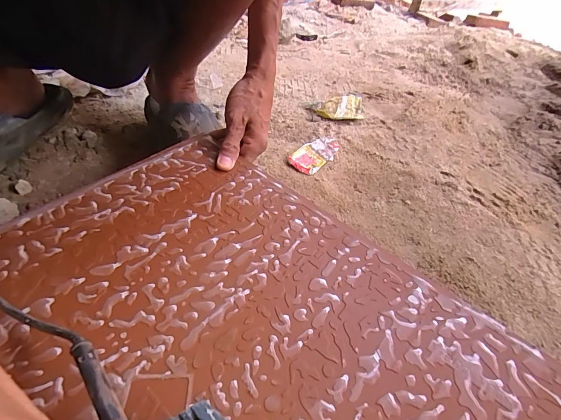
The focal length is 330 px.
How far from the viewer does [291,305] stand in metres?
0.298

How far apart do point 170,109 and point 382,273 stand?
0.392m

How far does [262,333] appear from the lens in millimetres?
277

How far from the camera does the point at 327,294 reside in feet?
1.013

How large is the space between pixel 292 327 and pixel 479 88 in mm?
958

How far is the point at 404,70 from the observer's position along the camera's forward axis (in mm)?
935

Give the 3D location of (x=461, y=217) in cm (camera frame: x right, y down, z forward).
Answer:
(27.5, 1.1, 50.1)

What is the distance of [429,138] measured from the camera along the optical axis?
0.636 meters

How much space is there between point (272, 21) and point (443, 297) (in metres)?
0.391

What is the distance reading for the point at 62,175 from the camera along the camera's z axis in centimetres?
53.3

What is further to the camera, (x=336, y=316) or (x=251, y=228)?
(x=251, y=228)

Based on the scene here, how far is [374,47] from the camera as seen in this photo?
3.763ft

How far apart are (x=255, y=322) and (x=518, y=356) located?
9.01 inches

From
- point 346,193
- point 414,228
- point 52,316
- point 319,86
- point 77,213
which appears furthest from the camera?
point 319,86

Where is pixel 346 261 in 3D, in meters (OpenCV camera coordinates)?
(0.068, 0.053, 0.338)

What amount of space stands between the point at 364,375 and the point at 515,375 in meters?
0.129

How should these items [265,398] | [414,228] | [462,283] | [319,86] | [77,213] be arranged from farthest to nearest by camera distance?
[319,86] > [414,228] > [462,283] > [77,213] > [265,398]

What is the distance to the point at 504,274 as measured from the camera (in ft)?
1.404

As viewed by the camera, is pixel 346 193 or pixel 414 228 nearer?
pixel 414 228

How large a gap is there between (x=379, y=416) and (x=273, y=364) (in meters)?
0.086

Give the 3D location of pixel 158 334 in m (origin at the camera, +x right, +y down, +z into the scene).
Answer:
(-0.100, 0.102, 0.269)

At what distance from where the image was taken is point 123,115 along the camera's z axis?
2.243ft

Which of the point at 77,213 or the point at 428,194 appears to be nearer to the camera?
the point at 77,213
